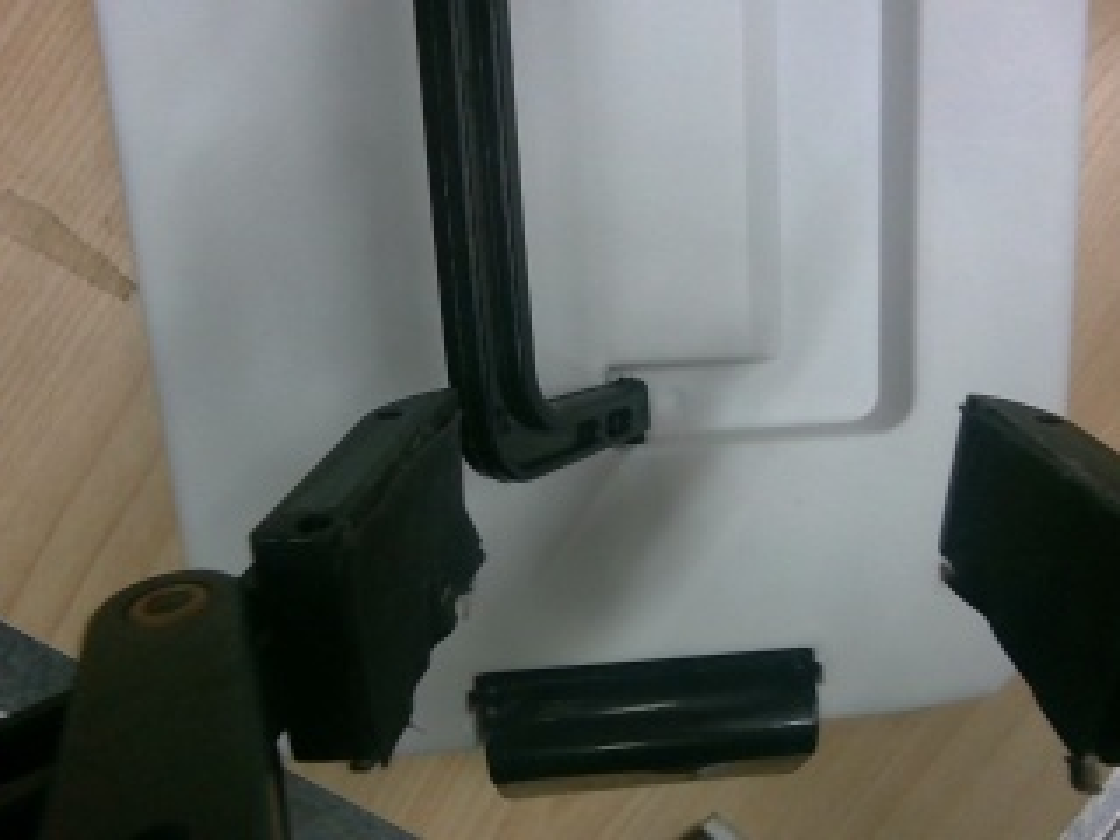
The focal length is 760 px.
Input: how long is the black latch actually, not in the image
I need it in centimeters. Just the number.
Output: 6.8
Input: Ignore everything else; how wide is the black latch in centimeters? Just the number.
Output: 2.4
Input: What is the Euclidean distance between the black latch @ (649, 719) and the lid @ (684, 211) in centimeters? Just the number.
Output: 9.9
